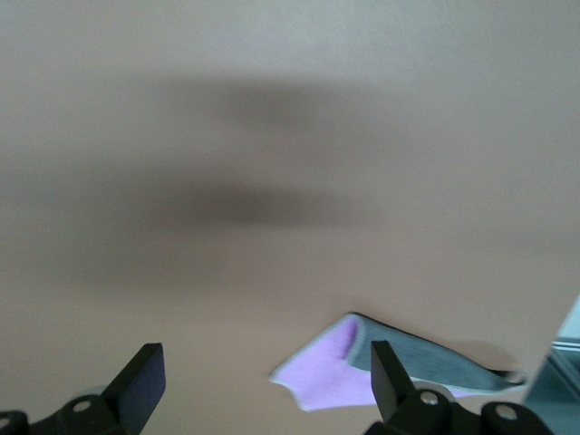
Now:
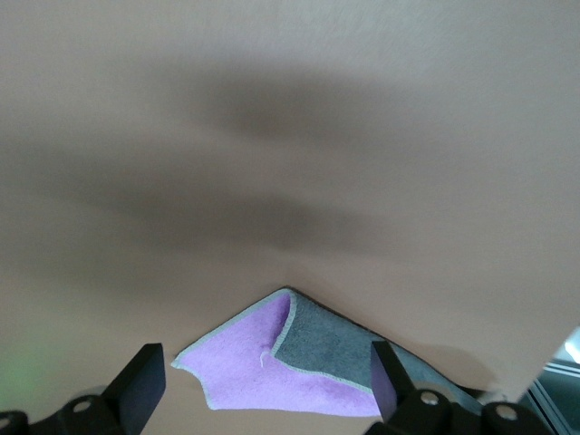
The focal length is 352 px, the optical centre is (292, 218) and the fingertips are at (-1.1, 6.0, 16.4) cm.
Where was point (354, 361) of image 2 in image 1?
[411, 360]
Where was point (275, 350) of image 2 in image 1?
[348, 359]
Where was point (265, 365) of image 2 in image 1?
[341, 372]
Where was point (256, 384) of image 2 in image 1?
[336, 387]
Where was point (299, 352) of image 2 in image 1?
[368, 359]
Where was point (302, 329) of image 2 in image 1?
[368, 341]
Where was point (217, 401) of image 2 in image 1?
[308, 404]
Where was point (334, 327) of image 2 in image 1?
[391, 337]
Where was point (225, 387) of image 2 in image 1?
[312, 393]
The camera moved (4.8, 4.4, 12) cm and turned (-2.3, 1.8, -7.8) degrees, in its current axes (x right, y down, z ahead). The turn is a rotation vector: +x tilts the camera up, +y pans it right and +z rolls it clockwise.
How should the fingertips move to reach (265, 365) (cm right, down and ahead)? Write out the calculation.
Match in image 1: (341, 372)
Lens distortion: small
With the camera's turn undone = (341, 372) rotated by (2.3, -1.8, 7.8) degrees = (309, 359)
Shift in x = 309 − 265 = 44 px
Pixels from centre = 309 − 292 = 17 px
Depth = (focal length × move right − pixels from centre × move ahead) ÷ shift = (352 × 4.8 − 17 × 12) ÷ 44 = (1689.6 − 204) ÷ 44 = 1485.6 ÷ 44 = 33.8 cm
Right of the camera = (x − centre x) × depth ÷ focal length = (265 − 292) × 33.8 ÷ 352 = -2.6 cm
Down from the camera = (y − centre y) × depth ÷ focal length = (365 − 218) × 33.8 ÷ 352 = 14.1 cm
Offset = (right, down, depth) − fingertips = (-2.6, 14.1, 33.8) − (-1.1, 6.0, 16.4) = (-1.5, 8.1, 17.4) cm
If I closed now, would that point be between the fingertips? no
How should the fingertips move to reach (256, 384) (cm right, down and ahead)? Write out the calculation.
Match in image 1: (336, 387)
Lens distortion: small
With the camera's turn undone = (336, 387) rotated by (2.3, -1.8, 7.8) degrees = (302, 373)
Shift in x = 302 − 256 = 46 px
Pixels from centre = 302 − 292 = 10 px
Depth = (focal length × move right − pixels from centre × move ahead) ÷ shift = (352 × 4.8 − 10 × 12) ÷ 46 = (1689.6 − 120) ÷ 46 = 1569.6 ÷ 46 = 34.1 cm
Right of the camera = (x − centre x) × depth ÷ focal length = (256 − 292) × 34.1 ÷ 352 = -3.5 cm
Down from the camera = (y − centre y) × depth ÷ focal length = (384 − 218) × 34.1 ÷ 352 = 16.1 cm
Offset = (right, down, depth) − fingertips = (-3.5, 16.1, 34.1) − (-1.1, 6.0, 16.4) = (-2.4, 10.1, 17.7) cm
If I closed now, would that point be between the fingertips? no
